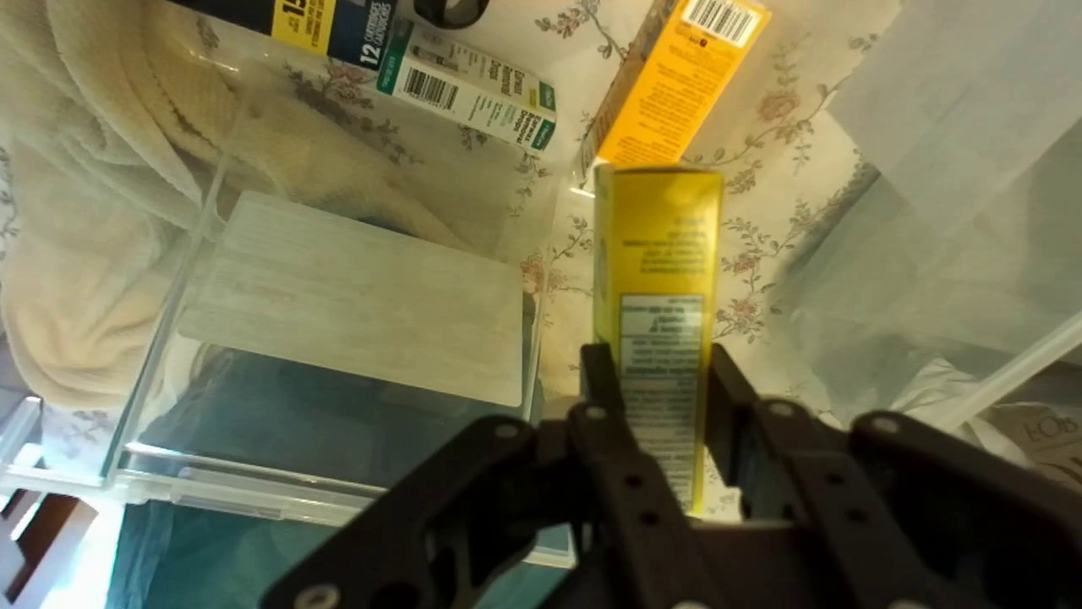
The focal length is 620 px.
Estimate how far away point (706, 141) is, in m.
0.43
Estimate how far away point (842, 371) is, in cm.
45.4
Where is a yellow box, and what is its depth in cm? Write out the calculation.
Location: (696, 36)
Edge pixels: (622, 65), (704, 118)
Apparent size = sqrt((704 - 622)**2 + (118 - 65)**2) = 98 px
Actual size ~ 5.9 cm
Distance from the camera = focal length * actual size / apparent size = 620 * 5.9 / 98 = 37.3 cm
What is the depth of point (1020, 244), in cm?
34.3
